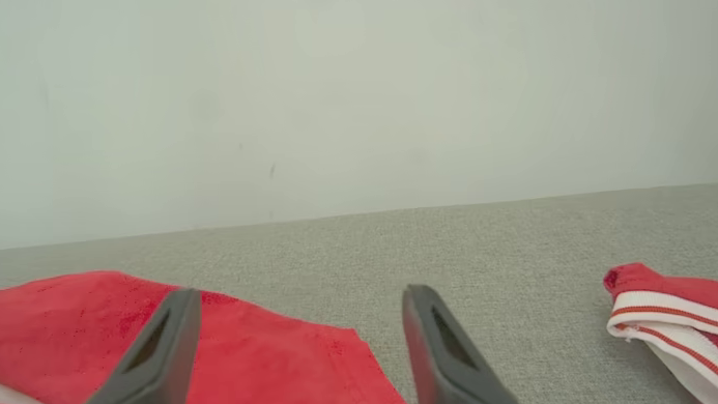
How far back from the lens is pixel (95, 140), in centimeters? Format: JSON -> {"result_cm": 64.2}
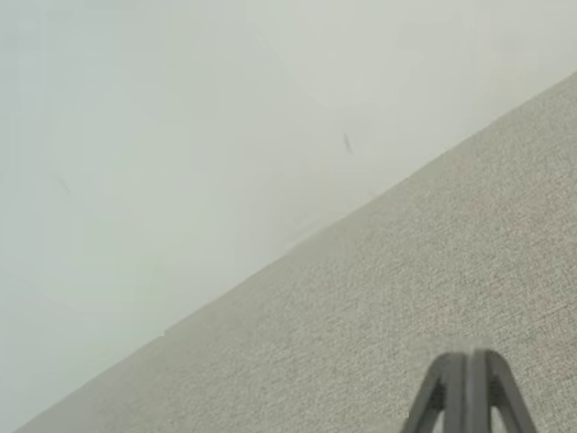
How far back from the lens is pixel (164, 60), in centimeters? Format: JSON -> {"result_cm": 66.2}
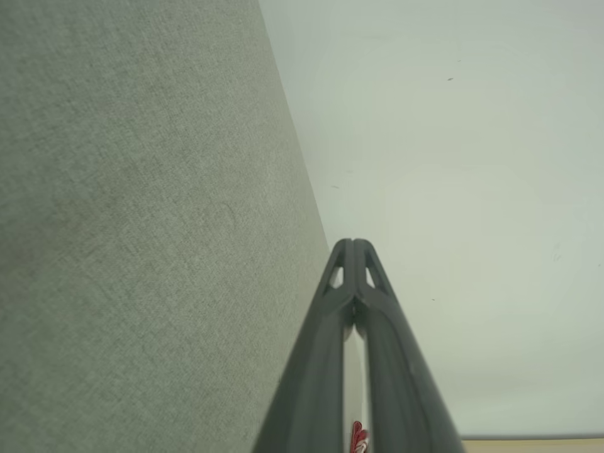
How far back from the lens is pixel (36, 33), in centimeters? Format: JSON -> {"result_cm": 12.7}
